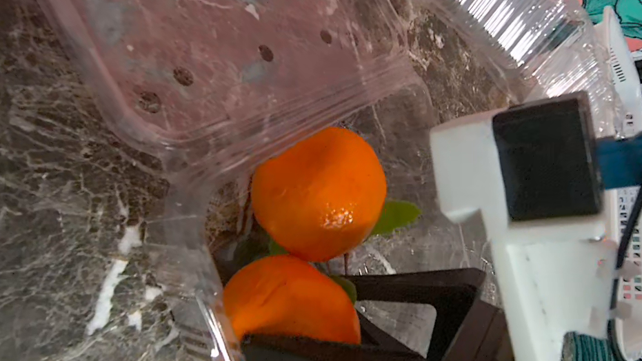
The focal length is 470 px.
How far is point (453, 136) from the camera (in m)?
0.129
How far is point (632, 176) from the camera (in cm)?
11.8
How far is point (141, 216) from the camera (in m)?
0.184
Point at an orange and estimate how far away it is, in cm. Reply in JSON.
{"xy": [318, 188], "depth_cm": 18.4}
